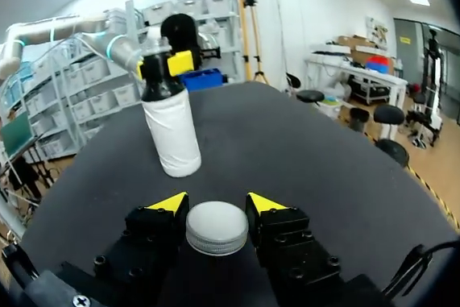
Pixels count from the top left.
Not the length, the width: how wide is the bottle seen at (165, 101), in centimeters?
It's about 5.8 centimeters across.
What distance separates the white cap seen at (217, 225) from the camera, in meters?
The depth is 0.103 meters.
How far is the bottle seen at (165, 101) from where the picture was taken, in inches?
Roughly 7.4 inches.
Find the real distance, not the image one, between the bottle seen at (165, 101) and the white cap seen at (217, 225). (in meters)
It comes to 0.145 meters.
